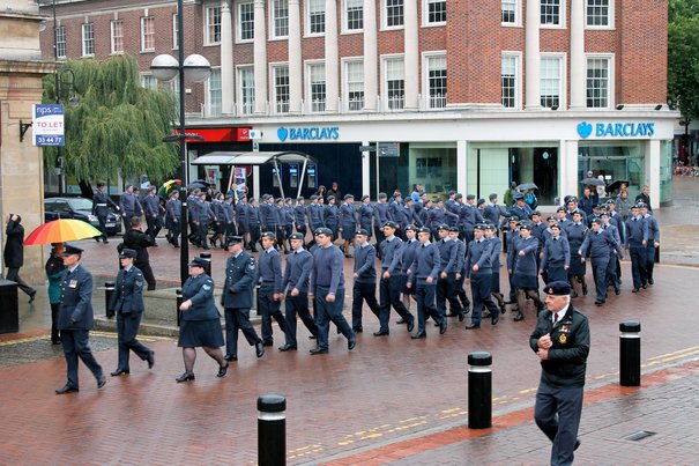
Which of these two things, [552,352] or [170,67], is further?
[170,67]

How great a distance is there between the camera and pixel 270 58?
54.9 m

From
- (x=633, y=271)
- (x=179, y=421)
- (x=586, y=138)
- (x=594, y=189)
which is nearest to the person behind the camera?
(x=179, y=421)

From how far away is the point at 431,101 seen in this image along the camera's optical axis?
4925 cm

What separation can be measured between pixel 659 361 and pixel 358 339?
16.4 feet

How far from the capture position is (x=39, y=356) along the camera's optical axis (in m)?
17.5

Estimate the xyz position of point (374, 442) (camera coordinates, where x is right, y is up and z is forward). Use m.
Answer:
(0.27, -2.21, 11.70)

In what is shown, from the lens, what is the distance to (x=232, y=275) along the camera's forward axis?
1664 centimetres

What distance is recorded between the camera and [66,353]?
47.9 ft

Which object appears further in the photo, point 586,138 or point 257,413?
point 586,138

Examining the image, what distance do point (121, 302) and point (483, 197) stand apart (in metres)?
34.1

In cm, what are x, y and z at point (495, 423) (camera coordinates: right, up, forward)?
(161, -211, 1223)

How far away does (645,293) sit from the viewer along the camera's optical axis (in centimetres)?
2356

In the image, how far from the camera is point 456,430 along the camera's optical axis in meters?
12.0

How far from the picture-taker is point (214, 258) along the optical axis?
31312mm

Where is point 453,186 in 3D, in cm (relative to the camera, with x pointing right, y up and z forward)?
(462, 205, 4912)

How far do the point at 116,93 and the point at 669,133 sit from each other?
24.6 metres

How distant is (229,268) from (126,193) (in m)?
17.8

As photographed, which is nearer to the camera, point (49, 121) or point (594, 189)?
point (49, 121)

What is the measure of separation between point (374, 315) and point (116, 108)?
94.5 ft

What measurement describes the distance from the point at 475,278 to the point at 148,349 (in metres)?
6.28

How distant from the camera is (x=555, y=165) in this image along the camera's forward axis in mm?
48188

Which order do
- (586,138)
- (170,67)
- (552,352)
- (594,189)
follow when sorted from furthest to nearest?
(586,138) > (594,189) > (170,67) > (552,352)
